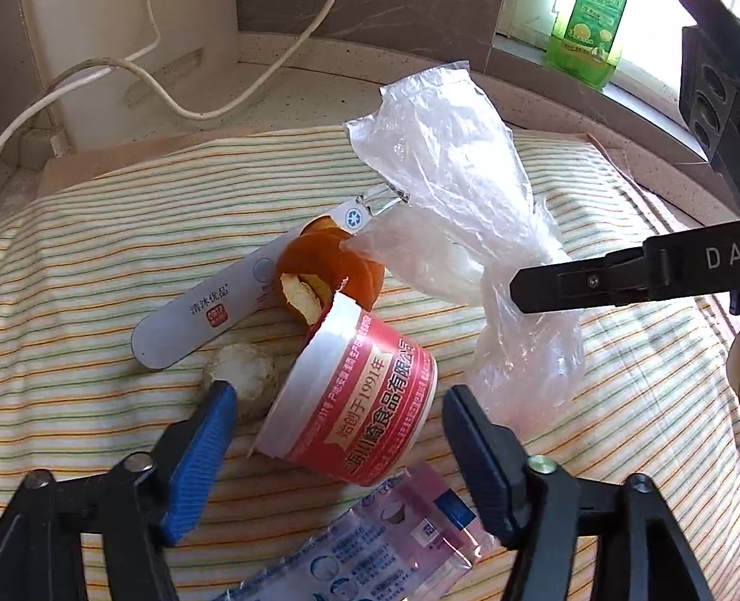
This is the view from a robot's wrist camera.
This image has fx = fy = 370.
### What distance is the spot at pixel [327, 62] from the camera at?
15.6 inches.

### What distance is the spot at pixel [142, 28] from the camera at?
9.4 inches.

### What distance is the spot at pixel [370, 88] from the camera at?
16.0 inches.

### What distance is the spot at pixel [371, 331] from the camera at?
4.7 inches.

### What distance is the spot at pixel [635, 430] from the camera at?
6.6 inches.

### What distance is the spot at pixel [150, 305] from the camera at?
6.9 inches.

